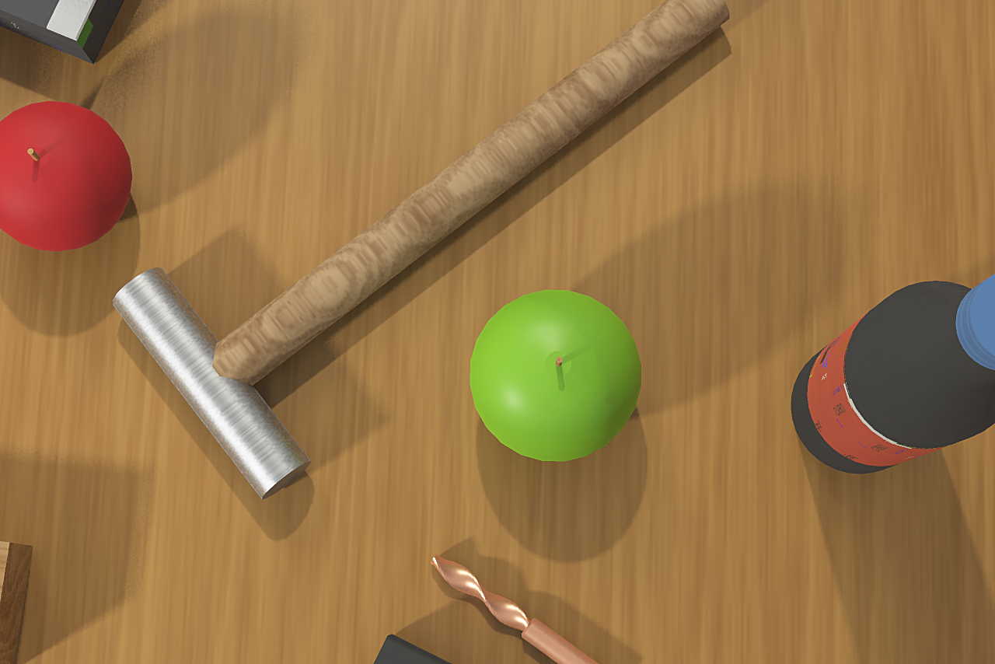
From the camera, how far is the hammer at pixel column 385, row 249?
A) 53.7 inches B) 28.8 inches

B) 28.8 inches

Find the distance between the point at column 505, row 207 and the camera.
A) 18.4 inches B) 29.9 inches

B) 29.9 inches

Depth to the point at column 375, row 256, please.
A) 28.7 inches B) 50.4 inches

A) 28.7 inches

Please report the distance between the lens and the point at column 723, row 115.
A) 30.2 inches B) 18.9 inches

A) 30.2 inches

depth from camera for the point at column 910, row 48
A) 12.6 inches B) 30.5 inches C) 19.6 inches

B) 30.5 inches

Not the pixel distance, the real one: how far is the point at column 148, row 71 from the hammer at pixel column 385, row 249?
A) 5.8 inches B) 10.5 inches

A) 5.8 inches

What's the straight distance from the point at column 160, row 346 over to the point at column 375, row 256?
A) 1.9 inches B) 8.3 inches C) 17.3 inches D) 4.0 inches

D) 4.0 inches

